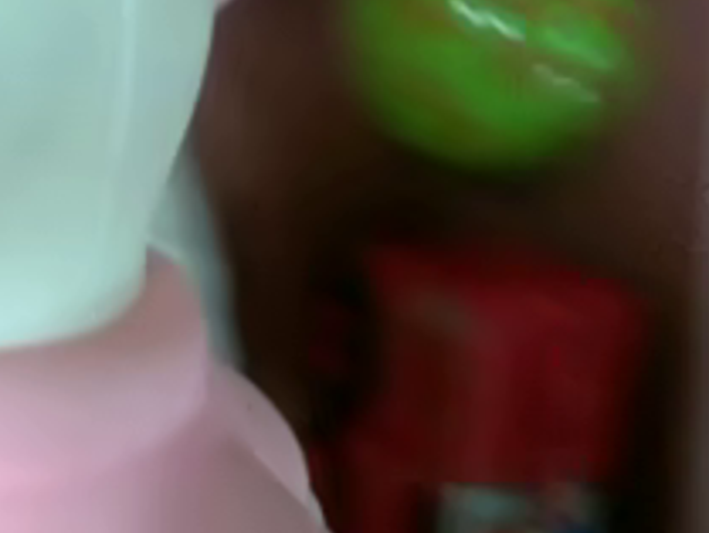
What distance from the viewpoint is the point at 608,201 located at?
0.304 meters

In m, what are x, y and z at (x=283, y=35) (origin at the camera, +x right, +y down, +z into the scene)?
(-0.020, -0.061, 0.294)

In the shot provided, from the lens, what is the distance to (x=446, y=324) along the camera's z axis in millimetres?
270

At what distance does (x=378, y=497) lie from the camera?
0.291m

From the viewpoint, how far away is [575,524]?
0.283 metres

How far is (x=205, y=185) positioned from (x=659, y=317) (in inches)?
4.58

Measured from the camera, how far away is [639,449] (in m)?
0.298

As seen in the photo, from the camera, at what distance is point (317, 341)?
31.2 cm

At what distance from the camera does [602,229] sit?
306mm

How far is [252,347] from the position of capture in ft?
1.018

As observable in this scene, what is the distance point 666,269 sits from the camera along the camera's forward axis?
0.290 metres

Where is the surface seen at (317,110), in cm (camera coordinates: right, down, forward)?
(-1.1, -4.2, 30.3)

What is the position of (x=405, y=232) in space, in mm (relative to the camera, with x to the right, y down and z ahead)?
(13, -10, 324)
